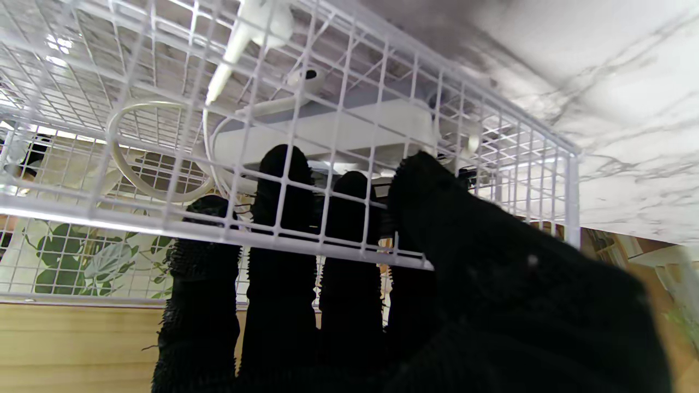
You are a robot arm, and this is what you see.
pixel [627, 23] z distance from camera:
11.4 centimeters
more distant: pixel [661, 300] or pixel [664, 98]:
pixel [661, 300]
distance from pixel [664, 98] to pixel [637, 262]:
104.6 centimeters
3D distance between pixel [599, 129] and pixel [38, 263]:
81.1 centimeters
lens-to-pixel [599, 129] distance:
19.6 centimeters
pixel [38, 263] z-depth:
53.0 centimeters
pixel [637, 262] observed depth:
88.1 centimeters
